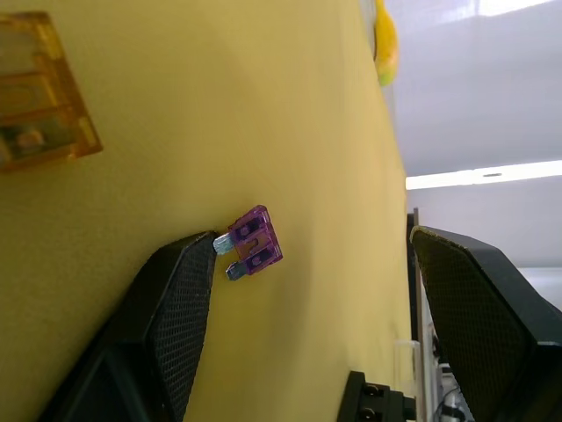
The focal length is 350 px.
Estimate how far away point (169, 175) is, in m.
0.082
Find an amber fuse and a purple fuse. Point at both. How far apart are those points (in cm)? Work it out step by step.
Amber fuse: pixel (39, 105), depth: about 5.5 cm
Purple fuse: pixel (253, 243), depth: about 10.3 cm
Gap across the image: about 4.1 cm
Depth gap = 10.3 - 5.5 = 4.8 cm
Total distance = sqrt(gap across the image^2 + depth gap^2) = sqrt(4.1^2 + 4.8^2) = 6.3 cm
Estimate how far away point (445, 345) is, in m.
0.083
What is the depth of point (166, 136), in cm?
8.2
